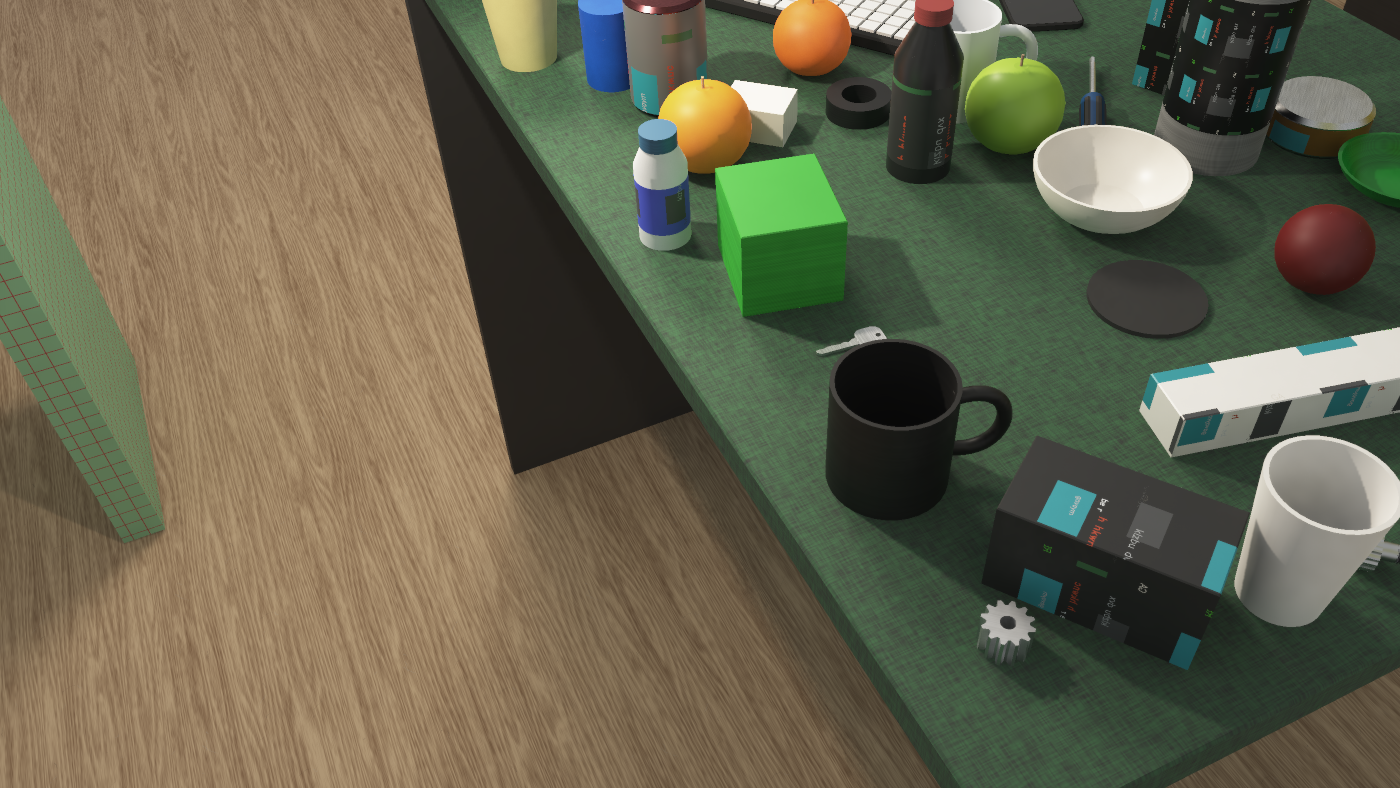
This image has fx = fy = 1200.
[request] the depth at the can at 1319,116?
[reply] The camera is 101.2 centimeters from the can at 1319,116.
[request] What's the z-distance of the cylinder at 604,44 from the camera?
[reply] About 111.9 centimeters from the camera.
[request] distance from camera to the bottle at 925,96?
[reply] Around 96.7 centimeters.
[request] Of the two, point 613,69 and point 1290,203, which is closest to the camera?
[reply] The nearer one is point 1290,203.
[request] Looking from the camera, how much further away is point 510,58 than point 704,153?
[reply] It's 17.3 centimeters farther away.
